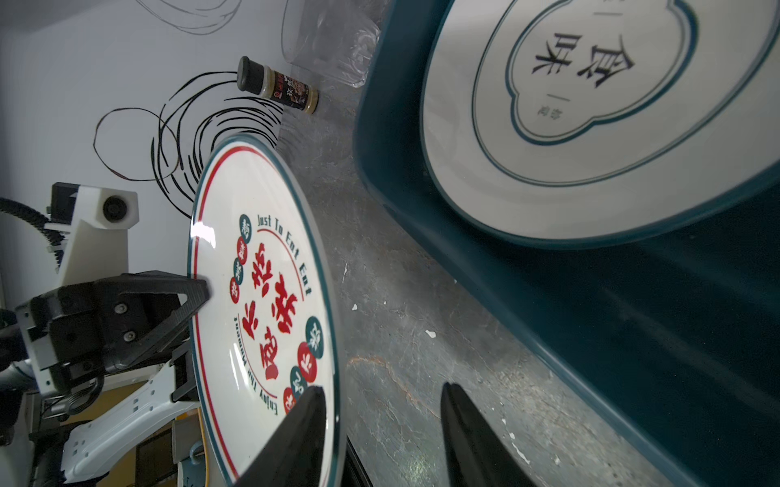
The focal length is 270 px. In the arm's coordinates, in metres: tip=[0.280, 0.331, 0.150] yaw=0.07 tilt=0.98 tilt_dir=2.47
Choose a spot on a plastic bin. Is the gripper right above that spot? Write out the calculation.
Plastic bin: pixel (651, 320)
Where the gripper would land: (528, 337)
Offset right in the image ≈ 0.063 m
Offset up in the image ≈ 0.018 m
Image right, in the arm's axes = (cos(yaw), sin(yaw)) = (cos(0.07), sin(0.07)) = (0.998, 0.070)
Image up, in the arm's axes = (-sin(yaw), cos(yaw)) = (-0.070, 0.998)
Move = offset right × image right + offset up × image up = 0.063 × (0.998, 0.070) + 0.018 × (-0.070, 0.998) = (0.062, 0.022) m
Target = tip + move = (0.280, 0.331) + (0.062, 0.022) = (0.342, 0.353) m
Length of the move = √(0.062² + 0.022²) = 0.066 m
Lined up (within 0.02 m)? 0.066 ≥ 0.02, so no
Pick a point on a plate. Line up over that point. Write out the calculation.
Plate: pixel (599, 112)
Where the gripper would land: (528, 337)
Offset right in the image ≈ 0.055 m
Offset up in the image ≈ 0.116 m
Image right, in the arm's axes = (cos(yaw), sin(yaw)) = (cos(0.07), sin(0.07)) = (0.998, 0.070)
Image up, in the arm's axes = (-sin(yaw), cos(yaw)) = (-0.070, 0.998)
Move = offset right × image right + offset up × image up = 0.055 × (0.998, 0.070) + 0.116 × (-0.070, 0.998) = (0.047, 0.120) m
Target = tip + move = (0.280, 0.331) + (0.047, 0.120) = (0.327, 0.451) m
Length of the move = √(0.047² + 0.120²) = 0.129 m
Lined up before moving (within 0.02 m)? 0.129 ≥ 0.02, so no
